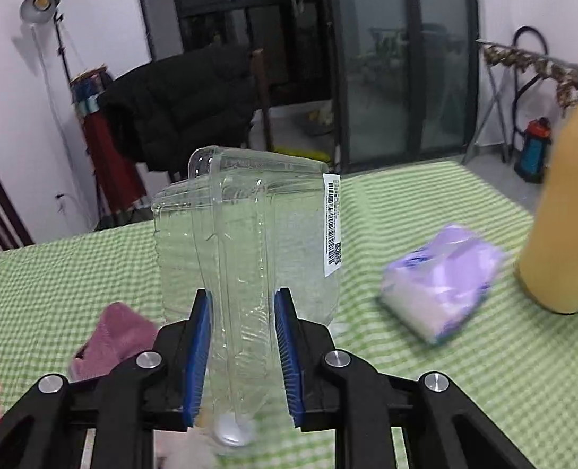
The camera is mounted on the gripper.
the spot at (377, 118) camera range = 2.15 m
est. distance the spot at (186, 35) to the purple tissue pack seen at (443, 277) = 3.48 m
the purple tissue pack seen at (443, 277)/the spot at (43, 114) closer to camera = the purple tissue pack seen at (443, 277)
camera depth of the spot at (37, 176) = 1.21 m
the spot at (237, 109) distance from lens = 0.91 m
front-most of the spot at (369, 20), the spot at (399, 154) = the spot at (369, 20)
